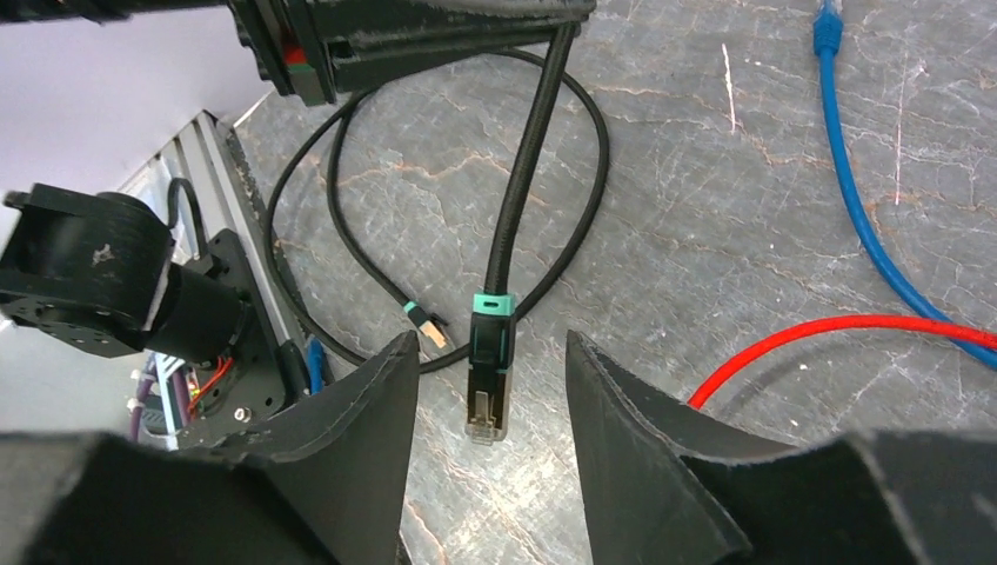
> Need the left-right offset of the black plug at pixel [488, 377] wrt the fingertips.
From here, 0.1cm to the left.
